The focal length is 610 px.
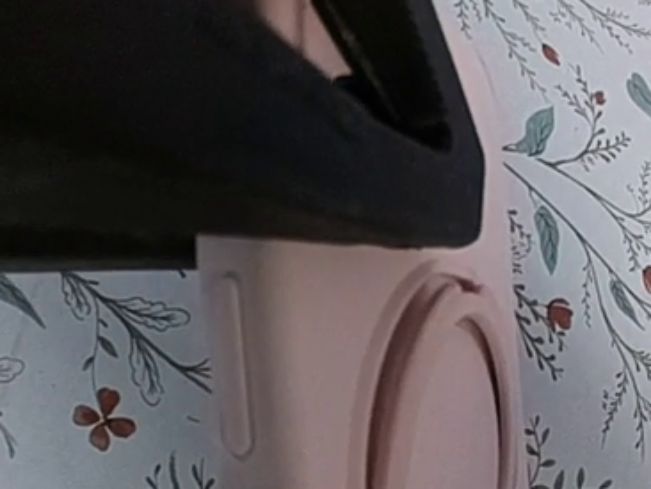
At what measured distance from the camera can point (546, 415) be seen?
0.177 metres

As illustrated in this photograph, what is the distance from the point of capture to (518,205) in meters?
0.194

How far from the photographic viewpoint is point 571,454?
0.177 m

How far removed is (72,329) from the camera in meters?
0.137

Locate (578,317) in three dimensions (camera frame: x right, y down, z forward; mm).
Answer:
(85, 24, 192)

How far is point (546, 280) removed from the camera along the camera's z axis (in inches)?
7.49

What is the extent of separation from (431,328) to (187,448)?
87 millimetres

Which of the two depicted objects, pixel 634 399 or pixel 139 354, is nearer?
pixel 139 354

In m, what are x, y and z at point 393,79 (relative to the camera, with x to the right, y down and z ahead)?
(0.007, -0.018, 0.065)

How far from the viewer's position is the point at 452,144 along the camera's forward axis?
0.067 meters

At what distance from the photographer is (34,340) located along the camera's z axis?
0.134 m

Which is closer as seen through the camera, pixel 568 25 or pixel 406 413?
pixel 406 413

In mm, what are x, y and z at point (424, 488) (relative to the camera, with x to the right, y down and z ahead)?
(12, 31, 73)

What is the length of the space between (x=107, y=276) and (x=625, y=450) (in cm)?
17.6

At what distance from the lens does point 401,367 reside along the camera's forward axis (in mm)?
72

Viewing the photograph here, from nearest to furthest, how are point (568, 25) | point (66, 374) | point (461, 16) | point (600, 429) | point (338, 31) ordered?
point (338, 31)
point (66, 374)
point (600, 429)
point (461, 16)
point (568, 25)

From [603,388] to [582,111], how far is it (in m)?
0.106

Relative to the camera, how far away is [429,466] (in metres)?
0.075

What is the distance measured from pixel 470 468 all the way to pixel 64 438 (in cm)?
9.6

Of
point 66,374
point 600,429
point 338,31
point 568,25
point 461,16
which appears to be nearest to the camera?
point 338,31

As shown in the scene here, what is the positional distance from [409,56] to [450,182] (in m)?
0.014

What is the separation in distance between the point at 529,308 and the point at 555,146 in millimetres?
63
